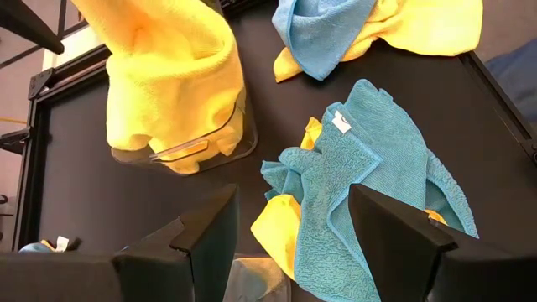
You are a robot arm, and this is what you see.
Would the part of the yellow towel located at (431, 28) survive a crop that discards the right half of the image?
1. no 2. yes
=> 1. no
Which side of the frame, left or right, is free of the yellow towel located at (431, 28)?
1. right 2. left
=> 2. left
